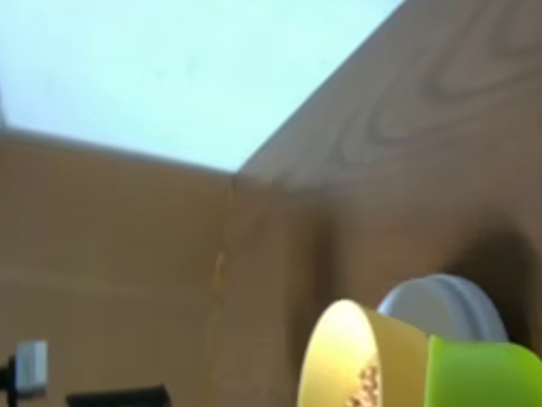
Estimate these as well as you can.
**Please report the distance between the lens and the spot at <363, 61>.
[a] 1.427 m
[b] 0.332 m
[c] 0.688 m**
[c] 0.688 m

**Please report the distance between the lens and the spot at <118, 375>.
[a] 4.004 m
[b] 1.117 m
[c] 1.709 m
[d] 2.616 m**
[b] 1.117 m

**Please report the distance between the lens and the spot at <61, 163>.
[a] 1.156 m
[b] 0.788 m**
[a] 1.156 m

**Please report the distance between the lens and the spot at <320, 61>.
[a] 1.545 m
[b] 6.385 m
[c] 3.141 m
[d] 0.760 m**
[d] 0.760 m

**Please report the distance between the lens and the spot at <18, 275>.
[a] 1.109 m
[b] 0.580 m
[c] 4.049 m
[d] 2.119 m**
[a] 1.109 m

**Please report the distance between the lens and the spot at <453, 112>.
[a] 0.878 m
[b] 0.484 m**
[b] 0.484 m

